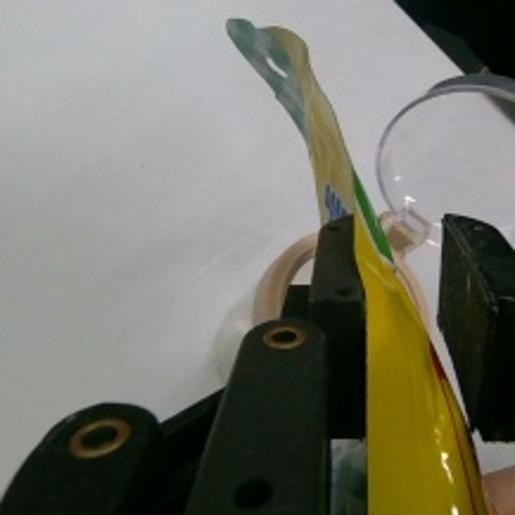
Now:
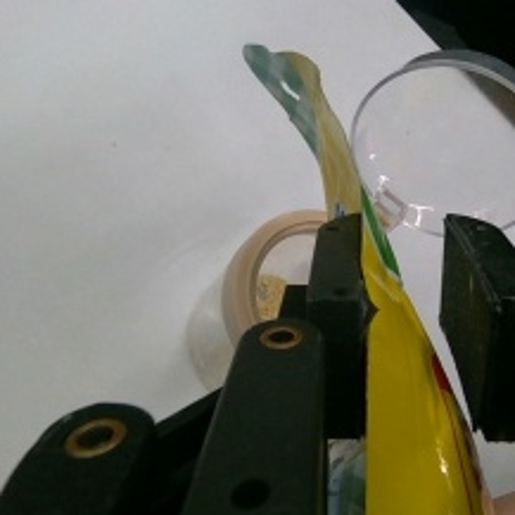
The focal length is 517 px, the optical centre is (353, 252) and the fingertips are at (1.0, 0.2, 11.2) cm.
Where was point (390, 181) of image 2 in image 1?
[415, 202]
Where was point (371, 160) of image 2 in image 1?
[396, 181]
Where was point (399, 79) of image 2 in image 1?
[425, 104]
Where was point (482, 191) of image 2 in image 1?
[506, 210]
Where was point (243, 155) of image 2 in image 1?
[266, 174]
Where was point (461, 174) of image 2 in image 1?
[485, 194]
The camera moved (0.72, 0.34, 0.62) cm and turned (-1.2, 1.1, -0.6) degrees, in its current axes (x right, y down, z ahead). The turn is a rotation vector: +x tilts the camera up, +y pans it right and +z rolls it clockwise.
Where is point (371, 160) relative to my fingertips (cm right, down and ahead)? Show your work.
Match in image 1: (396, 181)
Lens distortion: small
With the camera's turn undone = (396, 181) rotated by (1.2, -1.1, 0.6) degrees = (387, 170)
Shift in x = 387 - 371 = 16 px
Pixels from centre = 387 - 353 = 34 px
Depth = (focal length * move right - pixels from centre * move ahead) / shift = (517 * 0.72 - 34 * 0.62) / 16 = (372.24 - 21.08) / 16 = 351.16 / 16 = 21.9 cm
Right of the camera = (x - centre x) * depth / focal length = (371 - 353) * 21.9 / 517 = 0.8 cm
Down from the camera = (y - centre y) * depth / focal length = (160 - 252) * 21.9 / 517 = -3.9 cm
From the fingertips = (right, down, depth) - fingertips = (0.8, -3.9, 21.9) - (1.0, 0.2, 11.2) = (-0.2, -4.1, 10.7) cm
Would the fingertips close on that exact spot? no
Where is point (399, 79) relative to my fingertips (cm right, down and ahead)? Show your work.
Match in image 1: (425, 104)
Lens distortion: small
With the camera's turn undone = (425, 104) rotated by (1.2, -1.1, 0.6) degrees = (417, 93)
Shift in x = 417 - 399 = 18 px
Pixels from centre = 417 - 353 = 64 px
Depth = (focal length * move right - pixels from centre * move ahead) / shift = (517 * 0.72 - 64 * 0.62) / 18 = (372.24 - 39.68) / 18 = 332.56 / 18 = 18.5 cm
Right of the camera = (x - centre x) * depth / focal length = (399 - 353) * 18.5 / 517 = 1.6 cm
Down from the camera = (y - centre y) * depth / focal length = (79 - 252) * 18.5 / 517 = -6.2 cm
From the fingertips = (right, down, depth) - fingertips = (1.6, -6.2, 18.5) - (1.0, 0.2, 11.2) = (0.6, -6.4, 7.3) cm
Would the fingertips close on that exact spot? no
